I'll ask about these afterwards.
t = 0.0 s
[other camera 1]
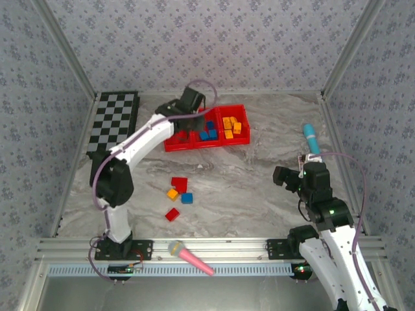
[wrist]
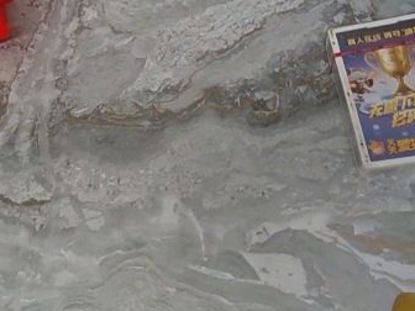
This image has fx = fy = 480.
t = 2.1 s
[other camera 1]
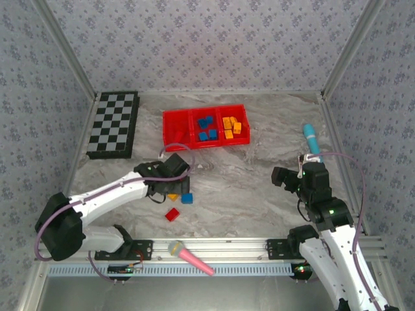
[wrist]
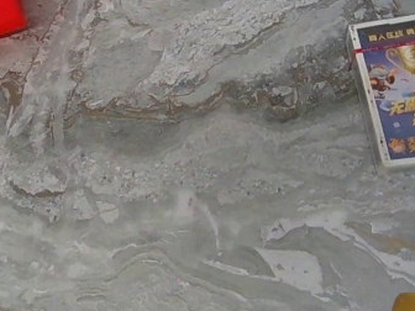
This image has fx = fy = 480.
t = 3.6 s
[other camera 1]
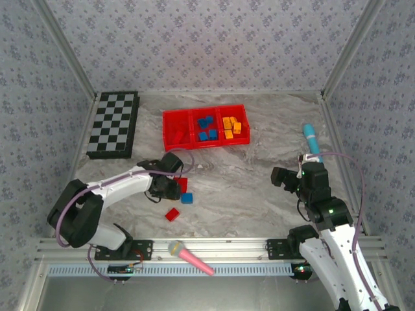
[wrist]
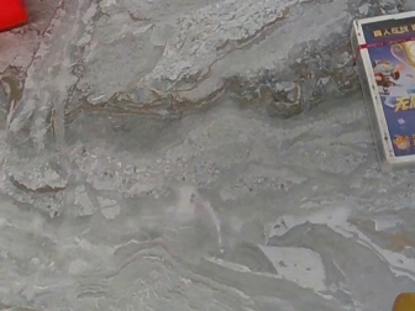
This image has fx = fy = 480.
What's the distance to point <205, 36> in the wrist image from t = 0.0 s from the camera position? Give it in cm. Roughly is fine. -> roughly 32 cm
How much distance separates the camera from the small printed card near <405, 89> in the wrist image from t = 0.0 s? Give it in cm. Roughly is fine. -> roughly 27 cm
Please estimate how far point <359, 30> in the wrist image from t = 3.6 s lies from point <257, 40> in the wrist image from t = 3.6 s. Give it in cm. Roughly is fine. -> roughly 6 cm
